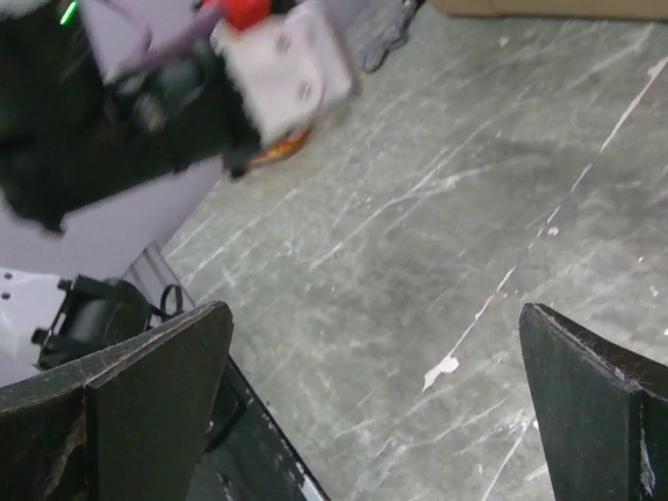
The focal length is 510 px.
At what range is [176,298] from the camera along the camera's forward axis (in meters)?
0.646

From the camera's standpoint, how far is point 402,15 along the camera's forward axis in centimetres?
65.8

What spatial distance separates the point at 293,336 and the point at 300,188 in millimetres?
201

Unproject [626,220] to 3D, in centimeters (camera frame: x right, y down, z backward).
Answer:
(20.2, -2.1, -32.6)

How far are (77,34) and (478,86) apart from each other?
393mm

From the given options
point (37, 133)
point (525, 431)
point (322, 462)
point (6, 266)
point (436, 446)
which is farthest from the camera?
point (6, 266)

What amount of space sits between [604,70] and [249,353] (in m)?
0.418

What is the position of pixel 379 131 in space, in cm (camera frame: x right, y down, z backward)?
(5.3, -13.4, -56.8)

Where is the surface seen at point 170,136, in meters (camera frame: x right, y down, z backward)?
(-0.081, -0.057, -0.265)

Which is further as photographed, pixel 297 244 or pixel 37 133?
pixel 297 244

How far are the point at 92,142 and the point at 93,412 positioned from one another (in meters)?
0.186

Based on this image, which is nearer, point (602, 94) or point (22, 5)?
point (22, 5)

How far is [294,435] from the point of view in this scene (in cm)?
41.7

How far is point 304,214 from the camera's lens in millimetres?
574

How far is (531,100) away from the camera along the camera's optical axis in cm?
44.4

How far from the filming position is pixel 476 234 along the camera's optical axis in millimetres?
403

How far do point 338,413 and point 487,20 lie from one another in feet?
1.480

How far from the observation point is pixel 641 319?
11.30 inches

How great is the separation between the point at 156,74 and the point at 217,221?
43.8 cm

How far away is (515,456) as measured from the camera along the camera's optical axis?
29.5 cm

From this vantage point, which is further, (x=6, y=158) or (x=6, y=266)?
(x=6, y=266)

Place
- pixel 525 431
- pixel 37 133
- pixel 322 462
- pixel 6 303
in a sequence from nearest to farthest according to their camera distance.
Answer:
1. pixel 37 133
2. pixel 525 431
3. pixel 322 462
4. pixel 6 303

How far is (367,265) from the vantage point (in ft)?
1.529
